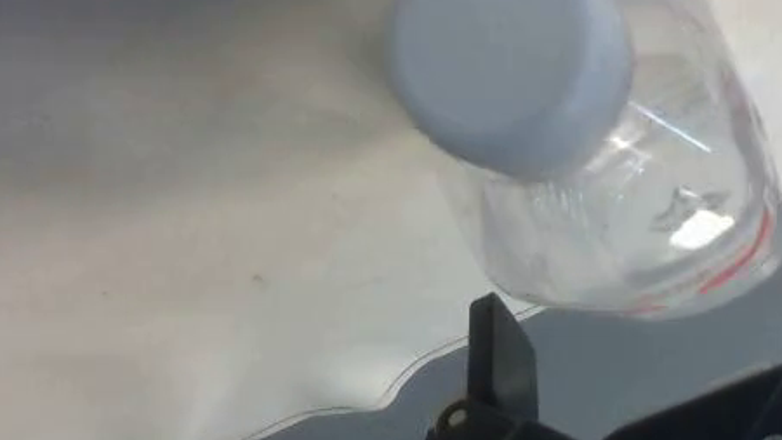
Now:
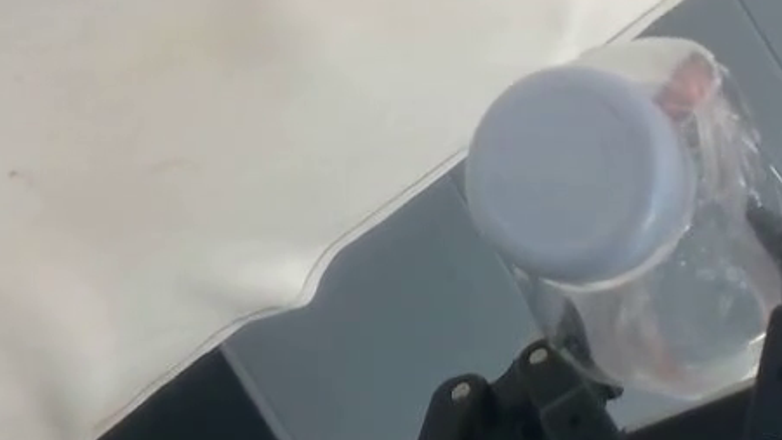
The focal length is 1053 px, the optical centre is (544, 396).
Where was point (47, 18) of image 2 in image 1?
[406, 149]
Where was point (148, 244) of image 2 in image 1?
[302, 346]
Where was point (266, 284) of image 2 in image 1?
[354, 386]
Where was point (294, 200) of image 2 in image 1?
[433, 319]
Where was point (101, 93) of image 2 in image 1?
[384, 217]
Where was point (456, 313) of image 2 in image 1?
hidden
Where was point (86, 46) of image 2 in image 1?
[410, 176]
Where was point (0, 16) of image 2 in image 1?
[374, 143]
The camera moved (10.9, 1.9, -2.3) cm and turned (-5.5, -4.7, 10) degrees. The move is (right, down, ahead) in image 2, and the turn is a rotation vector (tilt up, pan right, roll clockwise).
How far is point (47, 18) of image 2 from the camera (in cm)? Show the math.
In image 1: (406, 149)
Lens distortion: small
Corrected for the turn = (406, 149) rotated by (5.5, 4.7, -10) degrees = (440, 64)
Shift in x = 440 - 47 = 393 px
Pixels from centre = 440 - 544 = -104 px
Depth = (focal length * move right - pixels from centre * move ahead) / shift = (1053 * 10.9 - (-104) * (-2.3)) / 393 = (11477.7 - 239.2) / 393 = 11238.5 / 393 = 28.6 cm
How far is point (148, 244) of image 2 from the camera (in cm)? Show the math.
In image 1: (302, 346)
Lens distortion: small
Corrected for the turn = (302, 346) rotated by (5.5, 4.7, -10) degrees = (376, 281)
Shift in x = 376 - 148 = 228 px
Pixels from centre = 376 - 544 = -168 px
Depth = (focal length * move right - pixels from centre * move ahead) / shift = (1053 * 10.9 - (-168) * (-2.3)) / 228 = (11477.7 - 386.4) / 228 = 11091.3 / 228 = 48.6 cm
